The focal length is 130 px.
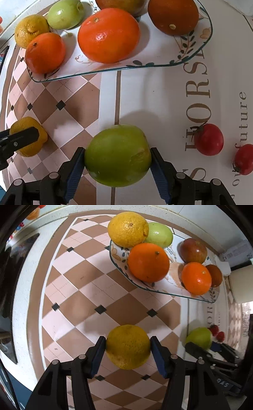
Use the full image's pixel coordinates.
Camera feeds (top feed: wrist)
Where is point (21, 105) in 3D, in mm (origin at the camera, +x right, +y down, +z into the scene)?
(-207, 0, 195)

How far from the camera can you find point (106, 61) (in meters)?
0.120

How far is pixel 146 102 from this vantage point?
13.5cm

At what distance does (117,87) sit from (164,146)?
0.266 feet

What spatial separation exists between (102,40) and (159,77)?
0.233ft

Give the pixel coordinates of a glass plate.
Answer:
[96, 68]

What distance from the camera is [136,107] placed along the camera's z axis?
0.448ft

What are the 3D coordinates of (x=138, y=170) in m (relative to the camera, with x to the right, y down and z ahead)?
(0.010, 0.047, 0.082)

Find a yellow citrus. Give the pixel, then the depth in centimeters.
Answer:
[30, 30], 12.9 centimeters

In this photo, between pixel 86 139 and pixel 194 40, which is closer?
pixel 194 40

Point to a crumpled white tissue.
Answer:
[242,2]

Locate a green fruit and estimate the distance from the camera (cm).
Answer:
[117, 155], 8.0 cm

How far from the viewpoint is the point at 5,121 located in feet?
0.689

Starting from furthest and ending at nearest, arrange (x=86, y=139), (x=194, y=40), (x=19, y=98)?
(x=19, y=98) > (x=86, y=139) > (x=194, y=40)

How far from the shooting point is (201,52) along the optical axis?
0.421ft

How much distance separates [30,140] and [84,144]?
2.62 inches

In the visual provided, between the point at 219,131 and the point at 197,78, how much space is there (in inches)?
2.40

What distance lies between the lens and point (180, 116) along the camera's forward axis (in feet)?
0.405

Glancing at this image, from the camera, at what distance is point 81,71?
13.4 cm

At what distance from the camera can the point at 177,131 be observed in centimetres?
12.1

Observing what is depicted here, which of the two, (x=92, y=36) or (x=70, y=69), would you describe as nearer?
(x=92, y=36)

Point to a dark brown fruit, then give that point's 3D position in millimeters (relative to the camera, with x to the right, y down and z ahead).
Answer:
(173, 11), at (43, -82, 90)
